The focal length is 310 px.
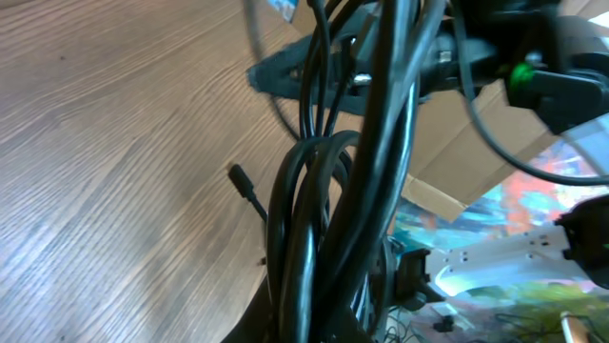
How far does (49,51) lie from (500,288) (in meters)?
1.721

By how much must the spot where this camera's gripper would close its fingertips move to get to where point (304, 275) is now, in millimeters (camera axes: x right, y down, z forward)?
(1, -11, -27)

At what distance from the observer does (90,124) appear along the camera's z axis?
451 mm

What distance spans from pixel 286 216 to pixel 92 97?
1.713 feet

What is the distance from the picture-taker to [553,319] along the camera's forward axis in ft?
4.526

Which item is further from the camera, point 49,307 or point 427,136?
point 427,136

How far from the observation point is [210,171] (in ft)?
1.769

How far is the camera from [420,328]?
1.759 m

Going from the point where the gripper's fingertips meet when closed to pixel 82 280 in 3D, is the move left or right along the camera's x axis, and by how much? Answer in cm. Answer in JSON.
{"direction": "left", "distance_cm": 26.9}

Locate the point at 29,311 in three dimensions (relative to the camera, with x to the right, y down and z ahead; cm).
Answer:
(-29.9, 15.0, 33.3)

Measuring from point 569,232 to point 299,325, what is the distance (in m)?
0.457

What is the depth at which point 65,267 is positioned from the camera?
365 mm

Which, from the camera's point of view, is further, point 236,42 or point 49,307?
point 236,42

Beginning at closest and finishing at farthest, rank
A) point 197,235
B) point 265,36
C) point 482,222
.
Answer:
point 197,235, point 265,36, point 482,222

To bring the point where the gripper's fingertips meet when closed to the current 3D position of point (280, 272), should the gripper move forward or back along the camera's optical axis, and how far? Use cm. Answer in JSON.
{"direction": "back", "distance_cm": 2.3}

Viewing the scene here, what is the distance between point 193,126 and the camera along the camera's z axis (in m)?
0.556

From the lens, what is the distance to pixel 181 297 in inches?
16.82

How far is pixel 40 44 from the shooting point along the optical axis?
0.456 m

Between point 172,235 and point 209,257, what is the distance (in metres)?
0.065

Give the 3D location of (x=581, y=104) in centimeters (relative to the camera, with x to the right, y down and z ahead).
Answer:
(20.7, -5.1, 22.9)

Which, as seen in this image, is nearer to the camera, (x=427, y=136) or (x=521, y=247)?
(x=521, y=247)

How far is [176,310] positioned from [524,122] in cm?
97.3

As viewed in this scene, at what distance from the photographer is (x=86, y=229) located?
0.394 metres

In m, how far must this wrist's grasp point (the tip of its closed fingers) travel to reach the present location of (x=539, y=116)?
0.255

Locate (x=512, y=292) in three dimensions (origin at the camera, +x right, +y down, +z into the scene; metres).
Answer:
(0.929, 0.542, 1.375)

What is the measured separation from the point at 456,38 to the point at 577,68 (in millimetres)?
86

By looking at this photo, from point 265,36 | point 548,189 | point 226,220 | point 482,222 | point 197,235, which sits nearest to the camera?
point 197,235
